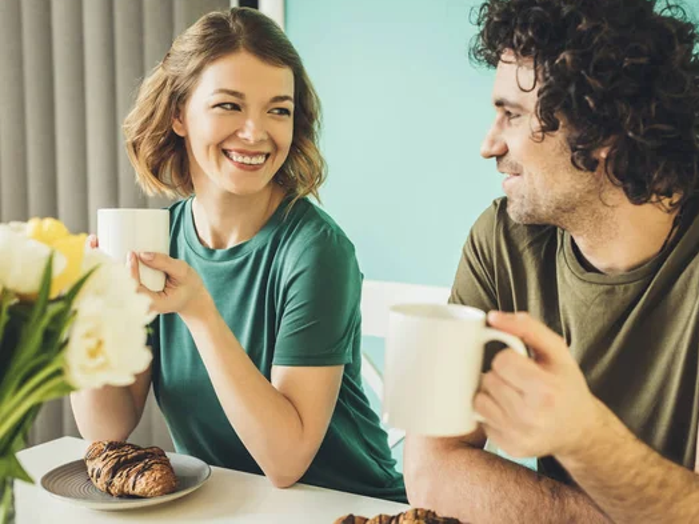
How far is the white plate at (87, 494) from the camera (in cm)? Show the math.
Edges: (39, 485), (211, 472)
Physical size ≈ 24.8 cm
Apparent size = √((211 − 39)² + (485 − 472)²) = 172 px
Focal length ≈ 780 px
Distance = focal length × physical size / apparent size = 780 × 24.8 / 172 = 112.5 cm
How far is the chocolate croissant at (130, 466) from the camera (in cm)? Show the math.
Edges: (85, 468), (173, 468)
Physical size ≈ 12.4 cm
Apparent size = 173 − 85 = 88 px
Distance = focal length × physical size / apparent size = 780 × 12.4 / 88 = 109.9 cm
